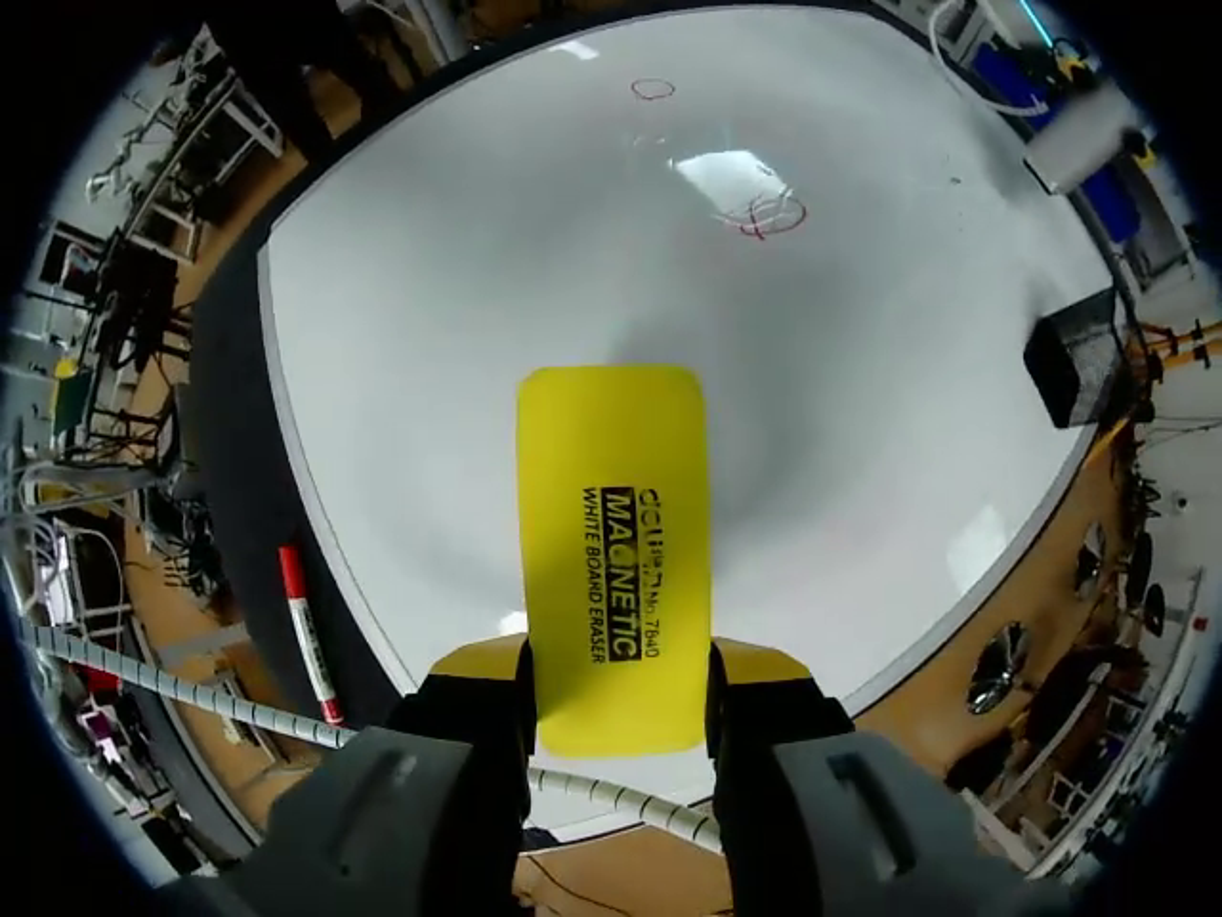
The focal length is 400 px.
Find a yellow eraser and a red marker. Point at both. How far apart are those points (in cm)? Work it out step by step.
Yellow eraser: pixel (613, 457), depth: about 9.4 cm
Red marker: pixel (291, 562), depth: about 20.6 cm
Difference in the image plane: about 24.0 cm
Depth difference = 20.6 - 9.4 = 11.2 cm
Distance = sqrt(difference in the image plane^2 + depth difference^2) = sqrt(24.0^2 + 11.2^2) = 26.5 cm
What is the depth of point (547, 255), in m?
0.20
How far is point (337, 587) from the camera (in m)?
0.21
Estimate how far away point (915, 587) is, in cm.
17.8
